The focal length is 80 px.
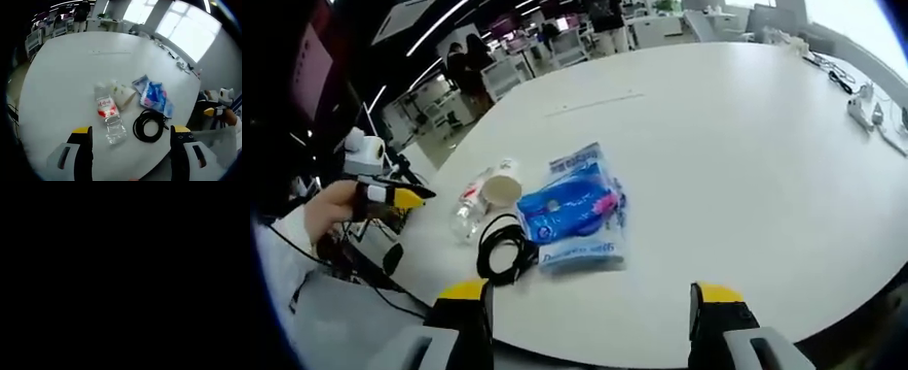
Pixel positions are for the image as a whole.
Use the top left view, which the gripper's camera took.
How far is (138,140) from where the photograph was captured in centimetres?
21.0

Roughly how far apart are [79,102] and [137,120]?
192 millimetres

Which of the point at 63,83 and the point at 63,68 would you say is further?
the point at 63,68

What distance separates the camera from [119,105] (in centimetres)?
22.0

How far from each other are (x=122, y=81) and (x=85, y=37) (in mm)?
591

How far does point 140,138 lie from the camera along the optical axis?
21.2 cm

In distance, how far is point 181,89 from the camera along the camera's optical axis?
0.489 metres

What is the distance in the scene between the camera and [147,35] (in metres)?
1.650

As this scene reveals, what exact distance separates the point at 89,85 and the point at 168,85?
0.423m

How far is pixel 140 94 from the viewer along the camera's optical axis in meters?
0.314

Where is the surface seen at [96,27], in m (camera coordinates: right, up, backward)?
(-1.151, 2.349, -2.004)

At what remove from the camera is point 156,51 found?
0.839 metres

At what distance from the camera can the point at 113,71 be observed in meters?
0.348

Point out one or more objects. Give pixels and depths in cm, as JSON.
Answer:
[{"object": "white table", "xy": [60, 75], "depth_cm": 23.8}]

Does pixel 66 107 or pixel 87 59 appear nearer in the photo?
pixel 66 107

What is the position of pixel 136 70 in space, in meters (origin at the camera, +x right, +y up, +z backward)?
(0.039, 0.121, -0.412)

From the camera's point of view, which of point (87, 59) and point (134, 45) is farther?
point (134, 45)

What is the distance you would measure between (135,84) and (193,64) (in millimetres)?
2380
